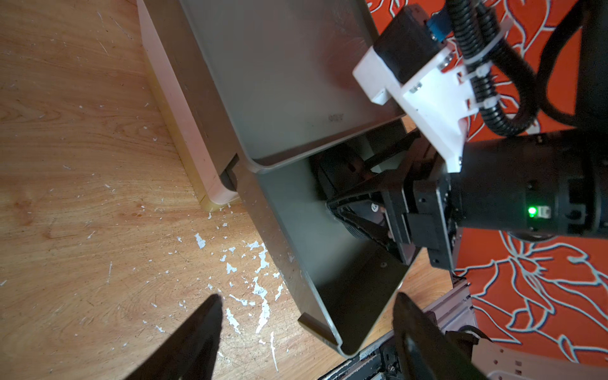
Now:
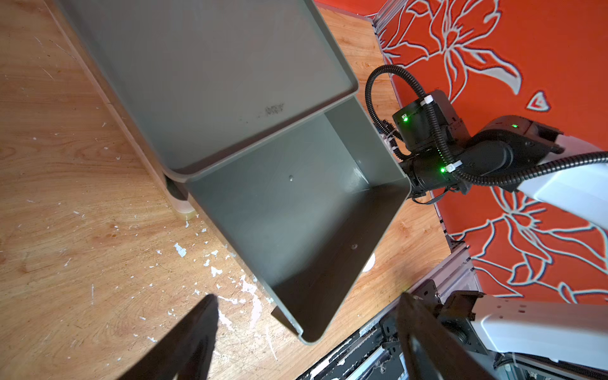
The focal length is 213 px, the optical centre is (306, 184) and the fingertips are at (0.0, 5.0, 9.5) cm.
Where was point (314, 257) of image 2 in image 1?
[342, 269]
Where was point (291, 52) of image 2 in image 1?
[353, 68]
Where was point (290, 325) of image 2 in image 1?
[328, 334]
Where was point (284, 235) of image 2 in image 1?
[317, 242]
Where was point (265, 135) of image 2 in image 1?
[329, 141]
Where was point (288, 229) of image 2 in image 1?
[322, 236]
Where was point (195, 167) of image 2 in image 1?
[270, 161]
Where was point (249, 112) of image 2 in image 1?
[315, 117]
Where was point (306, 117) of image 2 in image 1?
[363, 130]
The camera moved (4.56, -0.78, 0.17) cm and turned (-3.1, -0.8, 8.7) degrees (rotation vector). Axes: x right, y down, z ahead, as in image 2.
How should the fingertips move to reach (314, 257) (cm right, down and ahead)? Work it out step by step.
Match in image 1: (342, 269)
Lens distortion: small
Without the rotation = (342, 269) rotated by (3.1, 0.8, -8.7) degrees = (356, 250)
Shift in x = 356 - 314 = 42 px
Pixels from centre = 356 - 306 = 50 px
Depth = (focal length * move right - pixels from centre * move ahead) / shift = (213 * 4.56 - 50 * 0.17) / 42 = (971.28 - 8.5) / 42 = 962.78 / 42 = 22.9 cm
Right of the camera ≈ 0.8 cm
Down from the camera ≈ 7.4 cm
Offset = (right, down, depth) - fingertips = (0.8, 7.4, 22.9) - (0.0, 5.0, 9.5) = (0.8, 2.4, 13.4) cm
Between the fingers? no
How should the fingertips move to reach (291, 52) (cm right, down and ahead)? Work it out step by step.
Match in image 1: (353, 68)
Lens distortion: small
Without the rotation = (353, 68) rotated by (3.1, 0.8, -8.7) degrees = (338, 46)
Shift in x = 338 - 291 = 47 px
Pixels from centre = 338 - 306 = 32 px
Depth = (focal length * move right - pixels from centre * move ahead) / shift = (213 * 4.56 - 32 * 0.17) / 47 = (971.28 - 5.44) / 47 = 965.84 / 47 = 20.5 cm
Right of the camera ≈ -1.5 cm
Down from the camera ≈ -11.9 cm
Offset = (right, down, depth) - fingertips = (-1.5, -11.9, 20.5) - (0.0, 5.0, 9.5) = (-1.5, -16.9, 11.0) cm
Between the fingers? no
